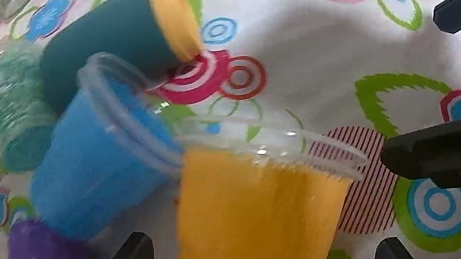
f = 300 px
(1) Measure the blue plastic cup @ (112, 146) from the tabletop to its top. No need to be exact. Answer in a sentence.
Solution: It stands 72 mm high.
